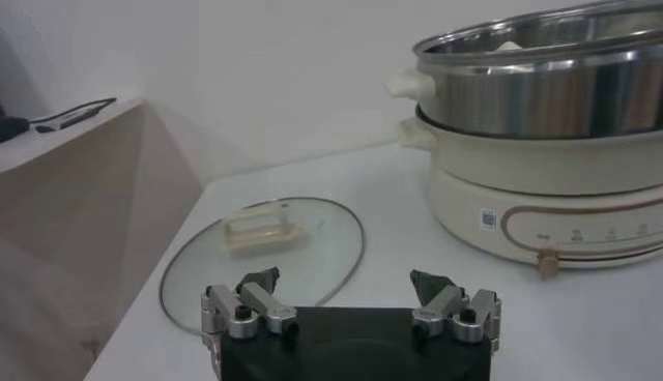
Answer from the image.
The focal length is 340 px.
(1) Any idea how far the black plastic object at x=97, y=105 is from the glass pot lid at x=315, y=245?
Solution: About 47.6 cm
